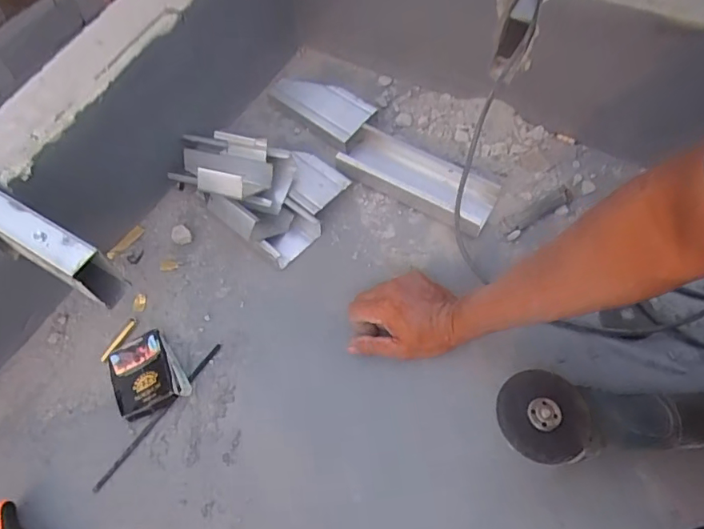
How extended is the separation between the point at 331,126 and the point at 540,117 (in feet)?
1.005

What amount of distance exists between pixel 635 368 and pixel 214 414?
1.596 ft

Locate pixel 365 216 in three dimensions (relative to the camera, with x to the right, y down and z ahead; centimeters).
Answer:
(1.9, -6.7, 70.6)

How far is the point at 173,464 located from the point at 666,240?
0.516 m

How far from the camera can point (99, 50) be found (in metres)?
0.626

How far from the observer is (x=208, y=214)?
2.341 feet

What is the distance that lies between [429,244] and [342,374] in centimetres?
20.8

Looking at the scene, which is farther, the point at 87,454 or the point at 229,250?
the point at 229,250

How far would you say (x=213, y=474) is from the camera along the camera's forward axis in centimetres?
54.2

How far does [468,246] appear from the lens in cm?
67.4

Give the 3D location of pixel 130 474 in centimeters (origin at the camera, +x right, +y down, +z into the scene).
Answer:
(-23.9, 22.7, 54.5)

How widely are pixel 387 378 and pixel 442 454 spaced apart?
10.5 cm

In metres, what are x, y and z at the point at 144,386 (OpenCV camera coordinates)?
(-0.237, 0.139, 0.578)

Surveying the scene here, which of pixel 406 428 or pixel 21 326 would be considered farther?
pixel 21 326

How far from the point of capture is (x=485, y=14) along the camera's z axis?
949mm

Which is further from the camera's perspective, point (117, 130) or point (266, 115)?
point (266, 115)

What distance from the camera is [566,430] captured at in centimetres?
46.5

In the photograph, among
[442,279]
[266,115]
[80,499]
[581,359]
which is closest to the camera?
[80,499]

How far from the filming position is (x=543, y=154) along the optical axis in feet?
2.411

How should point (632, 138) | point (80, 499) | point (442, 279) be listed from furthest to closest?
point (632, 138), point (442, 279), point (80, 499)

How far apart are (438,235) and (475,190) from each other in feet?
0.285

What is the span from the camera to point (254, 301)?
63.5cm

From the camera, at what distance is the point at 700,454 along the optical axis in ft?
1.792
